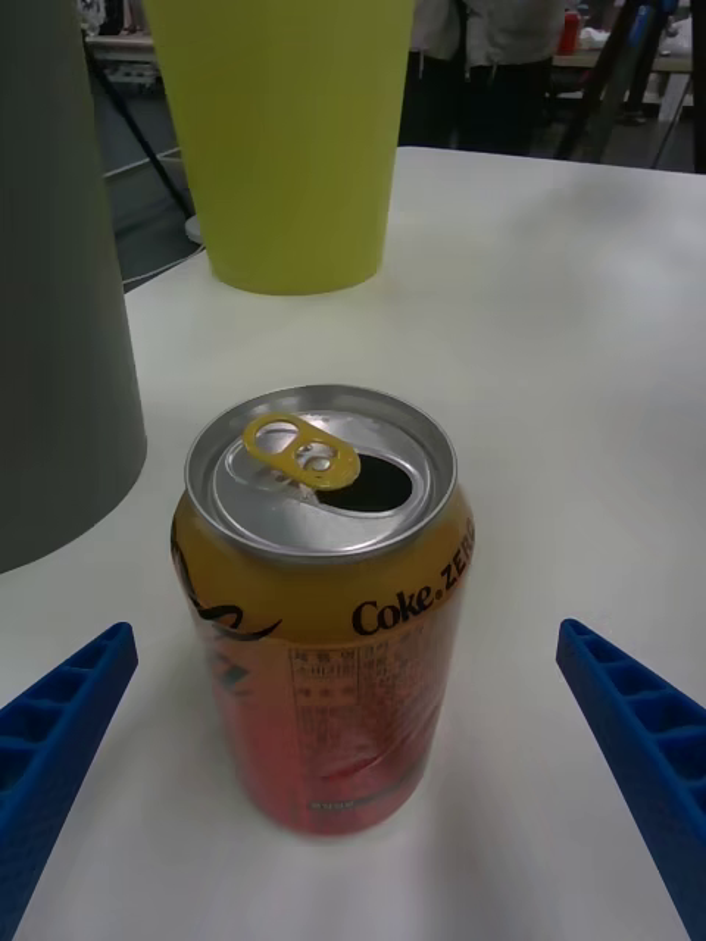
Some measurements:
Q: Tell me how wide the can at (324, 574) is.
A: roughly 5.7 cm
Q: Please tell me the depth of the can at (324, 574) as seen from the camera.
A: roughly 10.2 cm
